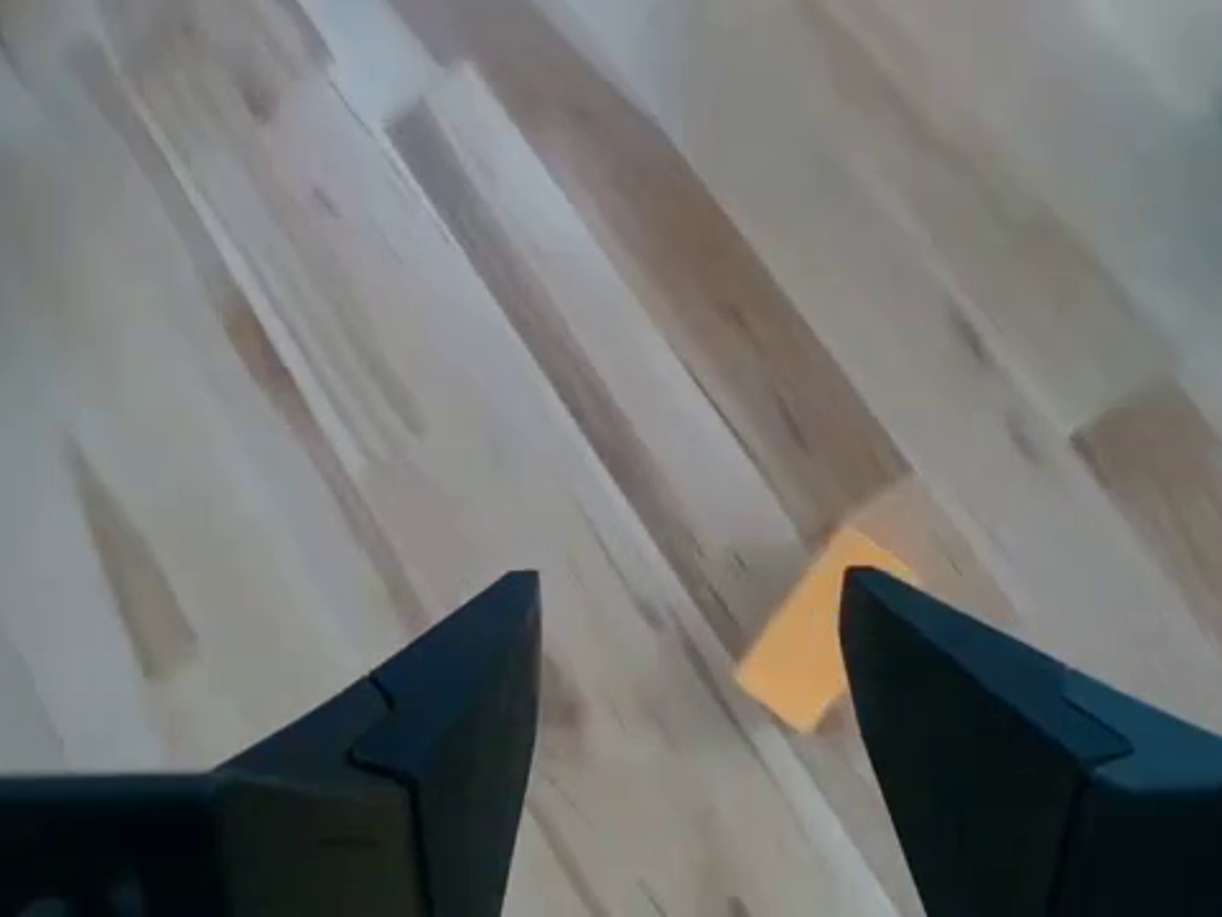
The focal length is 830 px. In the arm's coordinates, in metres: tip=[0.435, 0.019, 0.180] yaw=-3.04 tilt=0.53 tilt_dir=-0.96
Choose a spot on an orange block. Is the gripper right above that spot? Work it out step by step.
Orange block: at (790, 673)
Where the gripper would land: (800, 566)
Gap right in the picture ≈ -0.001 m
Gap up in the picture ≈ -0.033 m
Picture right, in the arm's axes = (cos(yaw), sin(yaw)) = (cos(-3.04), sin(-3.04)) = (-0.995, -0.101)
Picture up, in the arm's axes = (-sin(yaw), cos(yaw)) = (0.101, -0.995)
Move = gap right * picture right + gap up * picture up = -0.001 * (-0.995, -0.101) + (-0.033) * (0.101, -0.995) = (-0.002, 0.033) m
Target = tip + move = (0.435, 0.019) + (-0.002, 0.033) = (0.433, 0.052) m
Length of the move = sqrt((-0.002)^2 + 0.033^2) = 0.033 m
Lined up (within 0.02 m)? 0.033 >= 0.02, so no
